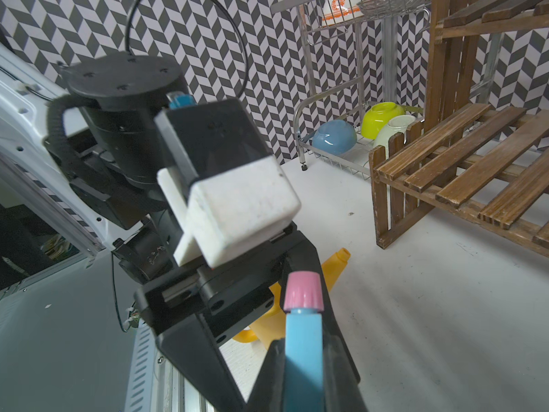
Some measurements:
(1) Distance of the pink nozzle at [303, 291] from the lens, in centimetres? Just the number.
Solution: 9.3
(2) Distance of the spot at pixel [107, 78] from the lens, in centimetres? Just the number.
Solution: 13.6
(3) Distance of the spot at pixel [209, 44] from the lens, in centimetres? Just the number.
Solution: 55.3
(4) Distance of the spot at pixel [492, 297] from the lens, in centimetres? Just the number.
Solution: 27.2
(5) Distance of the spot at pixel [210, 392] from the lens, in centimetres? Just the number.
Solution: 11.9
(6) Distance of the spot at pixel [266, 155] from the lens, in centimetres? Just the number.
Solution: 8.0
